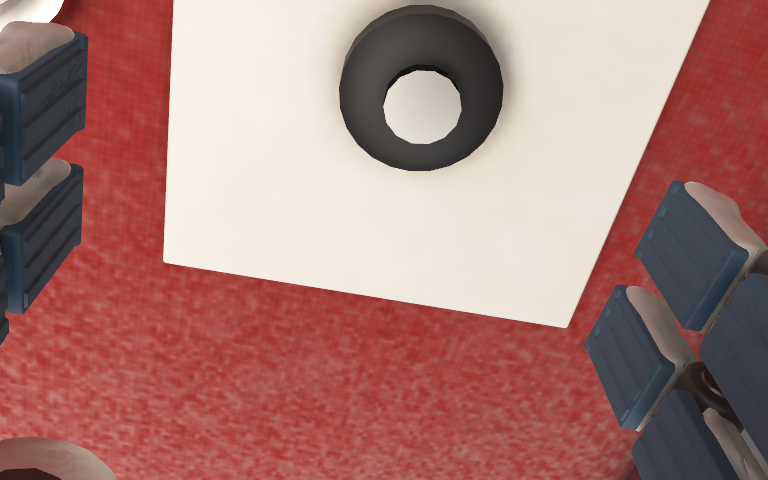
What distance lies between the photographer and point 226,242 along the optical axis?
34.7cm

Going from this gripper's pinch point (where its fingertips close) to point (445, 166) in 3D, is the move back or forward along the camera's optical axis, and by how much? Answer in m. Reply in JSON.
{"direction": "forward", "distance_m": 0.159}

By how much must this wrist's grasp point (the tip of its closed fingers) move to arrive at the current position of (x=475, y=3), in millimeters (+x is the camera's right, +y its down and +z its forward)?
(41, -92, 137)

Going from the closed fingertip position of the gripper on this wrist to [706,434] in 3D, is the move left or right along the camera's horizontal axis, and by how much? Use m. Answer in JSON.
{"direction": "right", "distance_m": 0.060}

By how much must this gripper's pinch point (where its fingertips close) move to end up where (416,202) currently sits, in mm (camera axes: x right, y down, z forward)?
(19, -12, 187)

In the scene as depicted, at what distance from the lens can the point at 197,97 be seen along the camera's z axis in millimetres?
307

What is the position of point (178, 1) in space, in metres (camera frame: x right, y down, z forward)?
(-0.086, -0.099, 0.285)

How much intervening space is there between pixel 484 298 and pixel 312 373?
111 millimetres

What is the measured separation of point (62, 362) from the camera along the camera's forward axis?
1.295ft

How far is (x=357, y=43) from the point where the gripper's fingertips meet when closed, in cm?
15.2

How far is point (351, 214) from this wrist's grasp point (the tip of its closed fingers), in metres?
0.191

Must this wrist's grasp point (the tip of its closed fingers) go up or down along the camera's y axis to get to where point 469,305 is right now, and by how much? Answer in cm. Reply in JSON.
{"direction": "down", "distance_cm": 4.2}

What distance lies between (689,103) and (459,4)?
0.383 feet

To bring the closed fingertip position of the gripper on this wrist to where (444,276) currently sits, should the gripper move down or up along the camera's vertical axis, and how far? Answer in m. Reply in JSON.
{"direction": "down", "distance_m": 0.026}

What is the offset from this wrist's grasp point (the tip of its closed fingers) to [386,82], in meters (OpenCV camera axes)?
(0.004, -0.059, 0.134)

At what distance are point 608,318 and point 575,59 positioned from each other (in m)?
0.172

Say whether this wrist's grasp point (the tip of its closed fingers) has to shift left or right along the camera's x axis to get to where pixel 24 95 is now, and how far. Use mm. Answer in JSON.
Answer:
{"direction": "left", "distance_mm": 53}

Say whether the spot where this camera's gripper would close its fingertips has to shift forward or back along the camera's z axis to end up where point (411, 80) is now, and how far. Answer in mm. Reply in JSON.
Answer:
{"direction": "forward", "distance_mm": 126}

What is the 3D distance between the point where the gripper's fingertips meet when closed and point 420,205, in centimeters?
18.9

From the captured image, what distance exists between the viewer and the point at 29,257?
12.5cm
